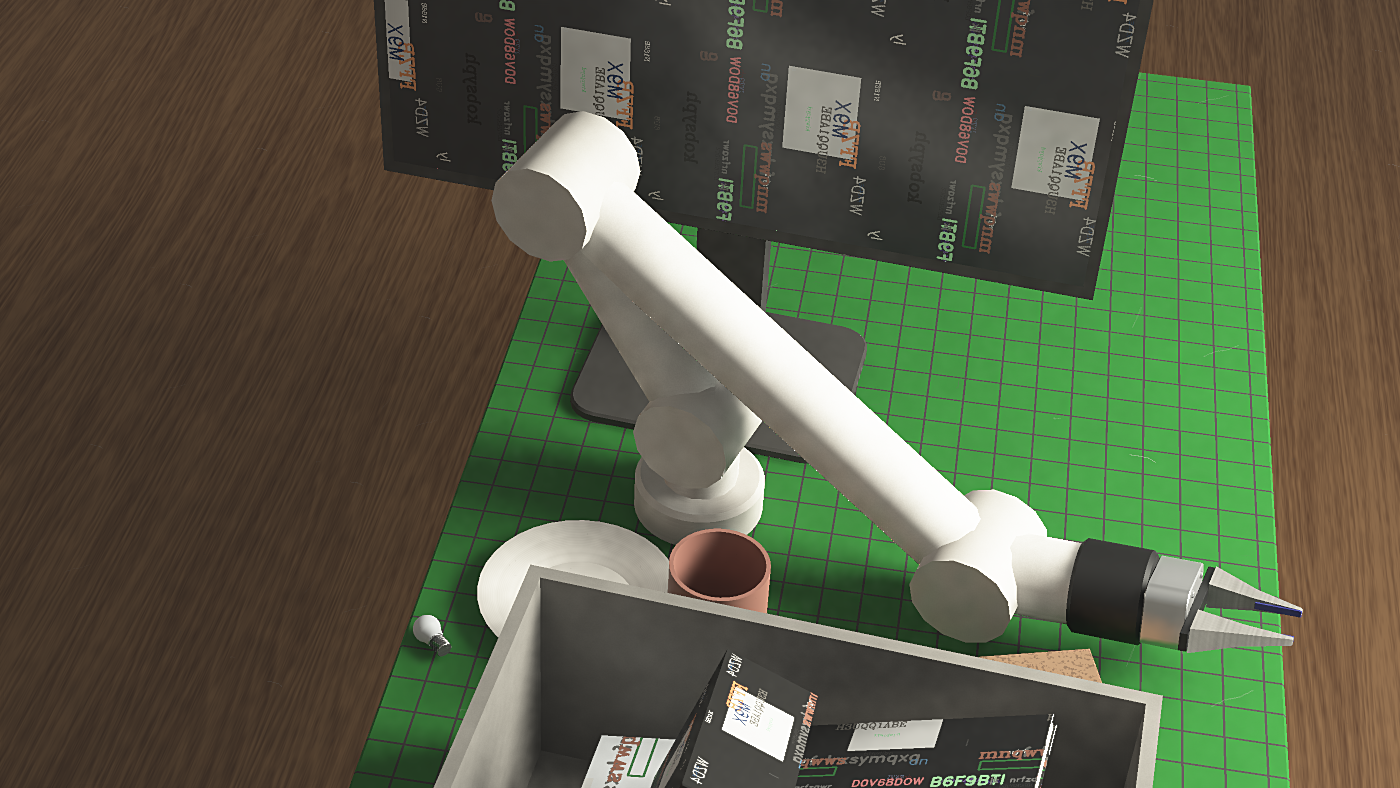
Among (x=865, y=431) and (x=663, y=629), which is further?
(x=865, y=431)

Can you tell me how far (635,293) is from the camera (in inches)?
60.66

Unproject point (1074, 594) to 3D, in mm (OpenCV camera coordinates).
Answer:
(257, 138, 1511)

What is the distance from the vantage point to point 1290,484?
9.743 ft

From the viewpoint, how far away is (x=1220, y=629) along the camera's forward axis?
1.471 meters

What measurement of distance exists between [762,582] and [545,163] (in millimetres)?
322

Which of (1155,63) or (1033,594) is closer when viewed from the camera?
(1033,594)

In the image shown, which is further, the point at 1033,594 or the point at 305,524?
the point at 305,524

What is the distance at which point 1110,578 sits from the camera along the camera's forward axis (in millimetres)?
1505

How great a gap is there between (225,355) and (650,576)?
5.262 ft

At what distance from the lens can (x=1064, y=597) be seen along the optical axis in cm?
151.9

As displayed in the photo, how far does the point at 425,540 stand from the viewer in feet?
9.244

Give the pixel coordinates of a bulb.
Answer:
[431,634]

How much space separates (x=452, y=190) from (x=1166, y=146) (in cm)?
154.8

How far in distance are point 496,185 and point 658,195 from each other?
0.204 meters

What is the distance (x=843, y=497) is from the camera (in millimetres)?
1704

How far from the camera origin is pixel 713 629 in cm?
137.9

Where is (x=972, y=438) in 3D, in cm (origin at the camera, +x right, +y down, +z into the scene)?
(21.8, 3.6, 176.2)
